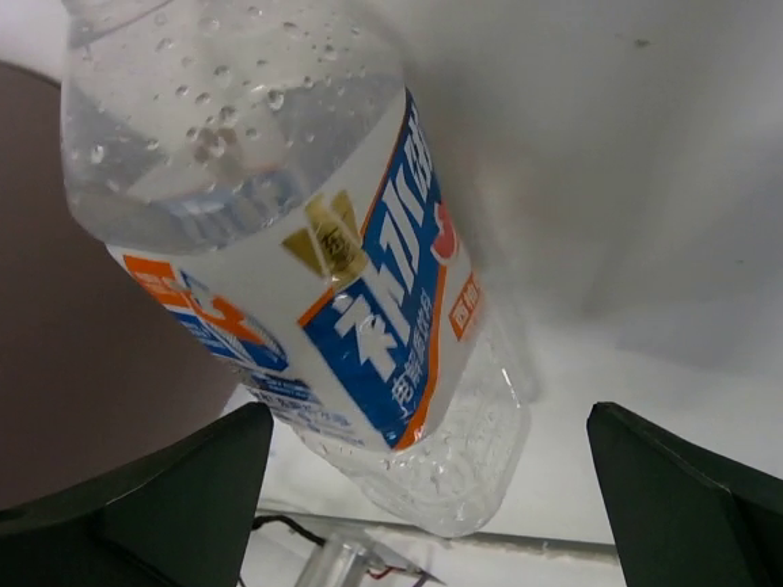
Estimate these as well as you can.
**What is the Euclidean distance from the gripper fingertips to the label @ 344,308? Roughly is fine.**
About 5 centimeters.

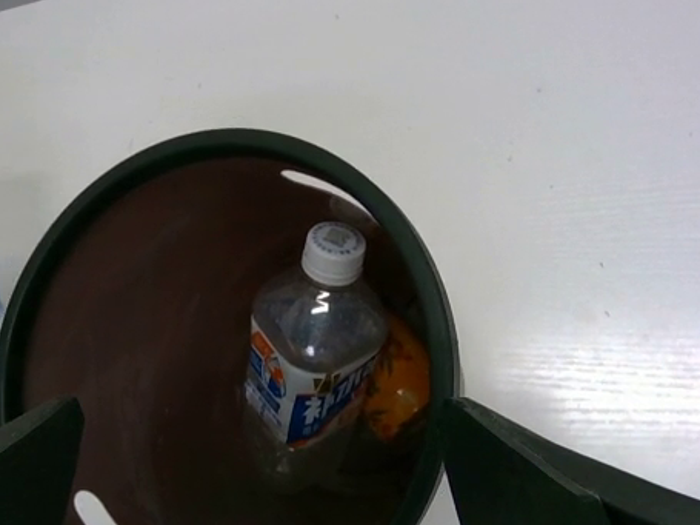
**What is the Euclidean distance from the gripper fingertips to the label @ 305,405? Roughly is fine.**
About 18 centimeters.

